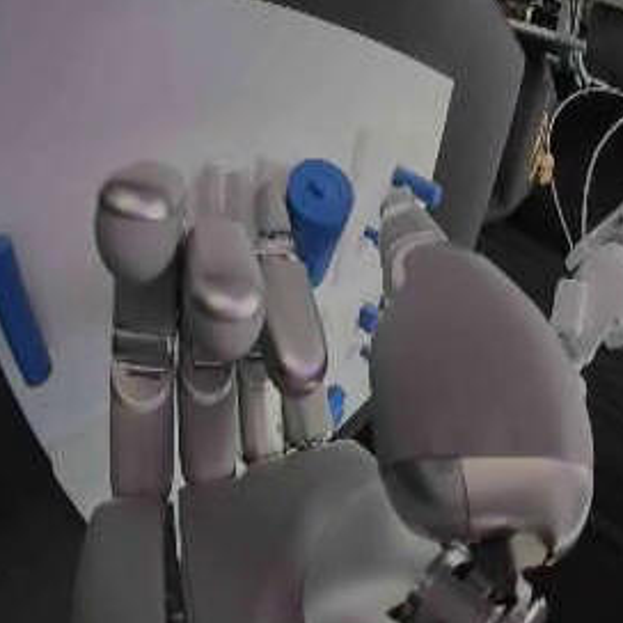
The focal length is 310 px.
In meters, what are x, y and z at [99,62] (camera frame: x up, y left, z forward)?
(0.069, 0.079, 0.081)

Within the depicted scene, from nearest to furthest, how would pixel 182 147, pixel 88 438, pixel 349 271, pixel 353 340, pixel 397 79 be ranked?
pixel 182 147 → pixel 88 438 → pixel 397 79 → pixel 349 271 → pixel 353 340

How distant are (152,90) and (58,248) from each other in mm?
63

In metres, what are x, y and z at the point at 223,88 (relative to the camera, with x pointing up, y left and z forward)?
(0.079, 0.041, 0.119)

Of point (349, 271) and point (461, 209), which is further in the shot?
point (461, 209)

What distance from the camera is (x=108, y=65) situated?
0.084 metres

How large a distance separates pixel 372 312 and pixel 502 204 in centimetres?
128.9

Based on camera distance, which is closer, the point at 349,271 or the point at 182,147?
the point at 182,147

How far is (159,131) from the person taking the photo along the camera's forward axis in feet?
0.360

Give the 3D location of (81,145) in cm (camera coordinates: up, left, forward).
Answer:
(4.7, 8.8, 9.0)

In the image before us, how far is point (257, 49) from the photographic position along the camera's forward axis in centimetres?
12.1

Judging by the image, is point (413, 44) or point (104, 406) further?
point (413, 44)

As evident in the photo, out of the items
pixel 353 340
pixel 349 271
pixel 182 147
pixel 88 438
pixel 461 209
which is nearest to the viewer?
pixel 182 147

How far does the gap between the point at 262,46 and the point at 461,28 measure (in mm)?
253

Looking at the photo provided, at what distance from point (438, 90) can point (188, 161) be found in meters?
0.248

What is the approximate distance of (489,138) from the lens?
436 millimetres

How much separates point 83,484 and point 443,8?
404 millimetres

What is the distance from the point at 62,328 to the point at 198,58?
0.112 m

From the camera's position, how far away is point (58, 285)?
105 mm

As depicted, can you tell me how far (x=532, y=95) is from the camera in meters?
0.953

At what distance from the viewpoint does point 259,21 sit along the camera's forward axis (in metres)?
0.115

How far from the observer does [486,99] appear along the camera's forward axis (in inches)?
14.31

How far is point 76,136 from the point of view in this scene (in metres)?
0.087
